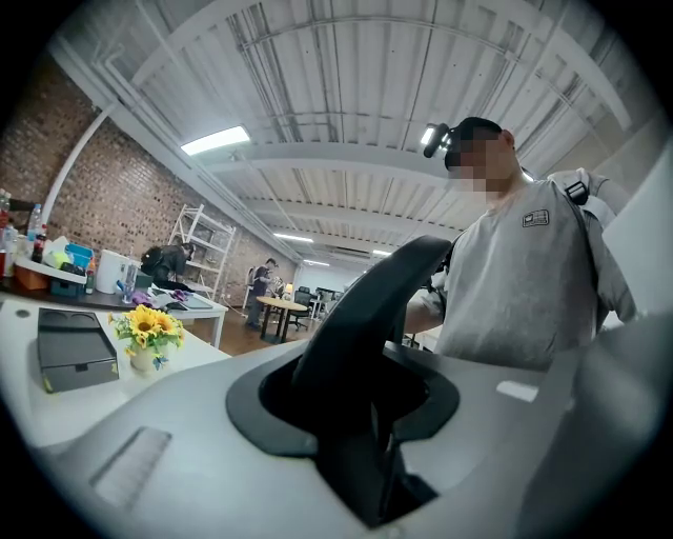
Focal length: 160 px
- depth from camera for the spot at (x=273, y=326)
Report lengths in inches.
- roughly 142.7 inches
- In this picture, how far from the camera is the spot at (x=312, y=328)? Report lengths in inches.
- roughly 174.5 inches
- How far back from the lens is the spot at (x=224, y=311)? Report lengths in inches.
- roughly 47.2 inches
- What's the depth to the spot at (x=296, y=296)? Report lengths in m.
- roughly 4.426 metres
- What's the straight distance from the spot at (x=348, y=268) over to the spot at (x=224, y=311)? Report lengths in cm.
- roughly 421.3 centimetres
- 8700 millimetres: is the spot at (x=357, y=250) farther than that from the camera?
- nope
